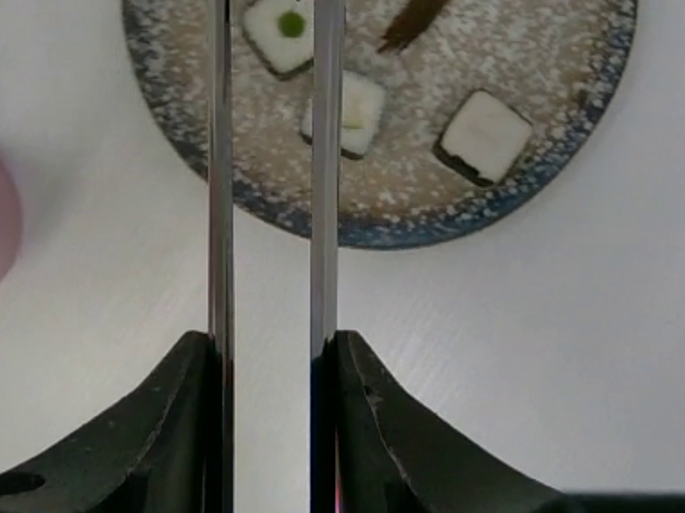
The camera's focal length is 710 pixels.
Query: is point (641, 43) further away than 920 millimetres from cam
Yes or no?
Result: no
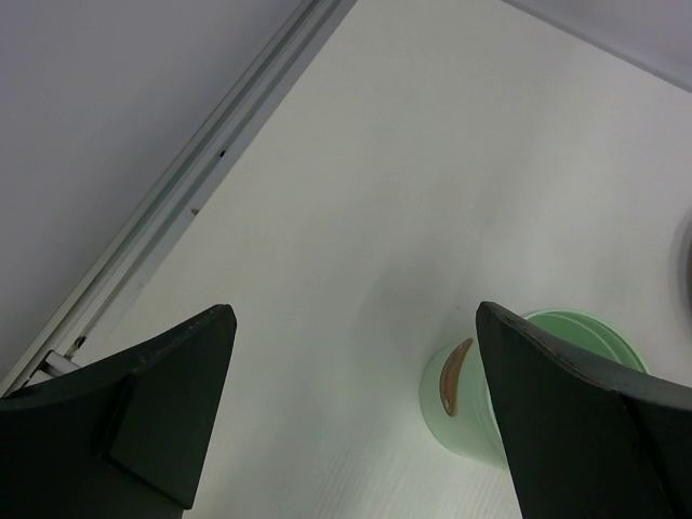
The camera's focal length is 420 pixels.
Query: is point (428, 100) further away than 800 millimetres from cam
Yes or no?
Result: no
